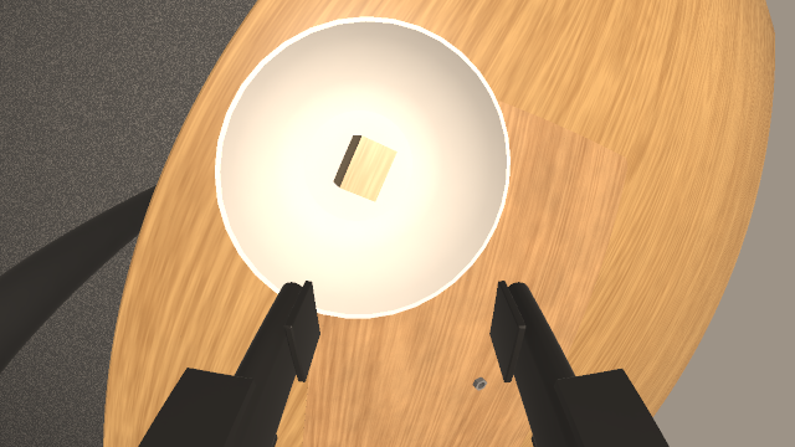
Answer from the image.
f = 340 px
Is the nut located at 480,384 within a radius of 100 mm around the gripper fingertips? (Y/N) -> N.
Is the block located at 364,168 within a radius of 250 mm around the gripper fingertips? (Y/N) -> Y.
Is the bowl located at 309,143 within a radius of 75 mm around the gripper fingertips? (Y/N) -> N.
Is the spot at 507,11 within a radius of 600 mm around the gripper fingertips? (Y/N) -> Y.
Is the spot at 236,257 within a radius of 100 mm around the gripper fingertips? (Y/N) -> N.
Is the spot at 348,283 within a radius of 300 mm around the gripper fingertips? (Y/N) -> Y.
